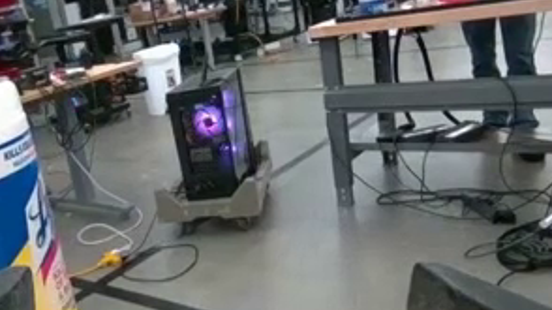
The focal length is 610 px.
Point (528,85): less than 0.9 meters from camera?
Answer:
No.
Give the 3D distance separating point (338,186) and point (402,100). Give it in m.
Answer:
Best guess: 0.51 meters.
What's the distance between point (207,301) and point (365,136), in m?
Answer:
1.04 meters
